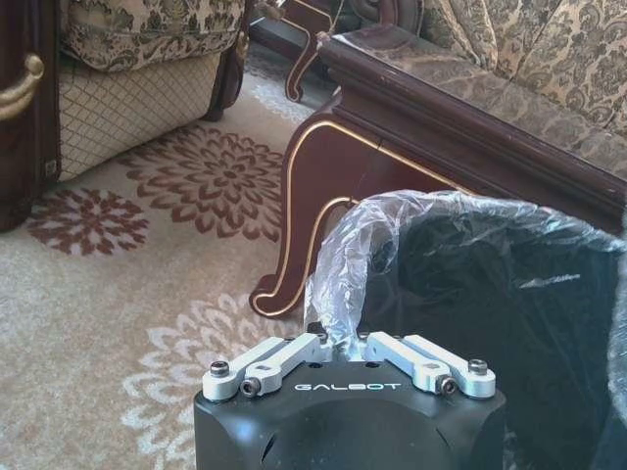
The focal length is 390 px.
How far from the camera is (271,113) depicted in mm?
1610

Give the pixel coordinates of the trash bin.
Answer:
(508,323)

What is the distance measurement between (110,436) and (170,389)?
9.9 cm

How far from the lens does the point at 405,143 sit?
518 mm

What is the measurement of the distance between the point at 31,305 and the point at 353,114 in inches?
22.43

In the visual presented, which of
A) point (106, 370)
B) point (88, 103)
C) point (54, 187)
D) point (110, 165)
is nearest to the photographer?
point (106, 370)

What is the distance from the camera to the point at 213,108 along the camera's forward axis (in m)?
1.269

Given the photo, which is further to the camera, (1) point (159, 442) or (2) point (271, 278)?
(2) point (271, 278)

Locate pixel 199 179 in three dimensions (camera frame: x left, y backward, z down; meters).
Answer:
(0.311, -1.037, -0.163)

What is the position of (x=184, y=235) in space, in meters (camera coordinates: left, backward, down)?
(0.288, -0.851, -0.010)

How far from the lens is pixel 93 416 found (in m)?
0.513

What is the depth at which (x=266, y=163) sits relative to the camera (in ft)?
4.132

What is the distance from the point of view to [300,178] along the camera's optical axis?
1.943 feet

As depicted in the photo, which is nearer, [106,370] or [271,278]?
[106,370]

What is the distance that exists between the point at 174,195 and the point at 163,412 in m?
0.548

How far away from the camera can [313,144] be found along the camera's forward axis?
558mm

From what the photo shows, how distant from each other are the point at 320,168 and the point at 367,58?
17.1 centimetres

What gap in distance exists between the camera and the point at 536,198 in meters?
0.506
